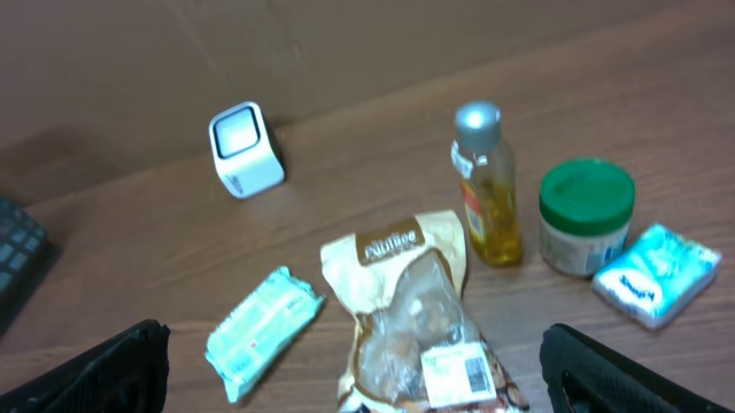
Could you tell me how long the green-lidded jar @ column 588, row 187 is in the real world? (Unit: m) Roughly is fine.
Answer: 0.10
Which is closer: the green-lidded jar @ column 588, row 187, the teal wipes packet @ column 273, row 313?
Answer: green-lidded jar
